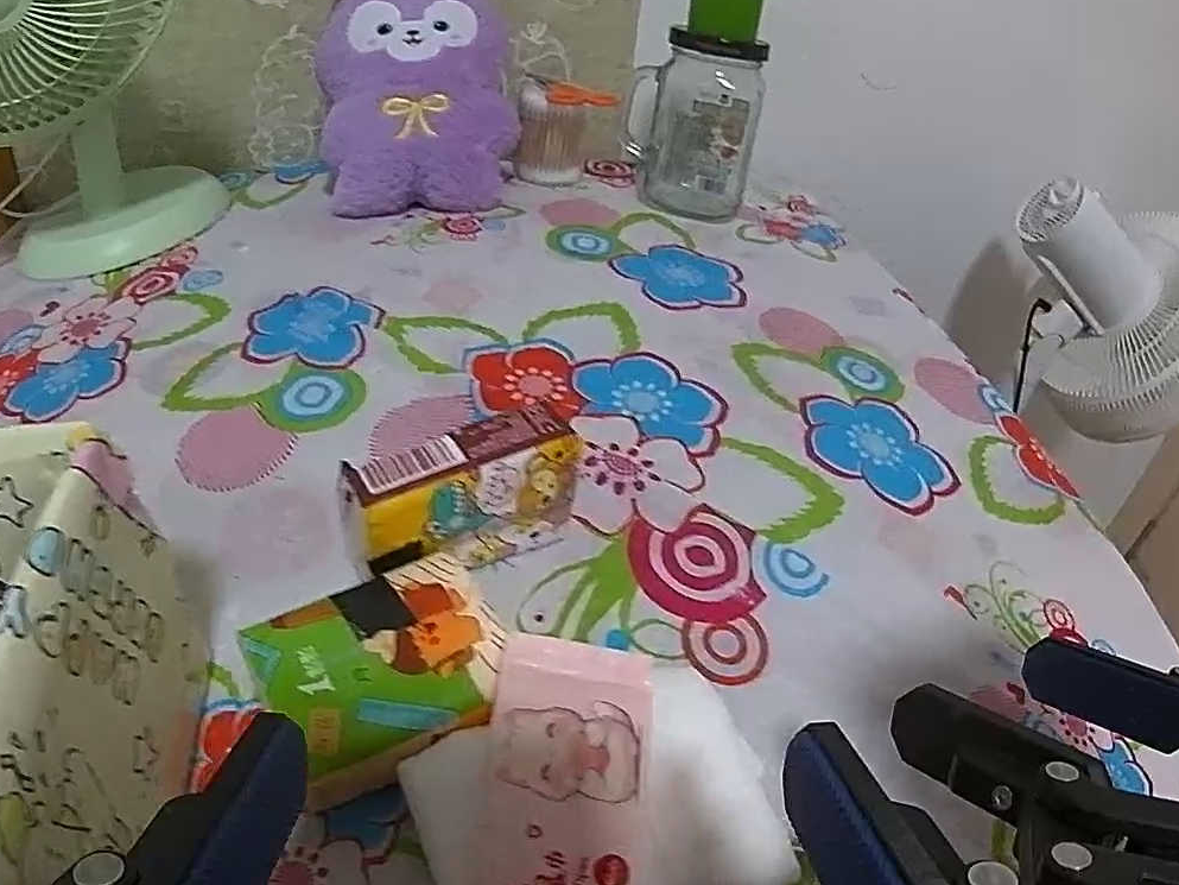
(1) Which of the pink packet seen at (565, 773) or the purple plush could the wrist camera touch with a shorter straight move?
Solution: the pink packet
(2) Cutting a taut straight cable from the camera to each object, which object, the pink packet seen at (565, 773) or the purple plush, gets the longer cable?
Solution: the purple plush
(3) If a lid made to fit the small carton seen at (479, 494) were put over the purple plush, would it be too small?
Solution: yes
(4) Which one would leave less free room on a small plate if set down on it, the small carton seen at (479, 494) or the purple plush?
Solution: the purple plush
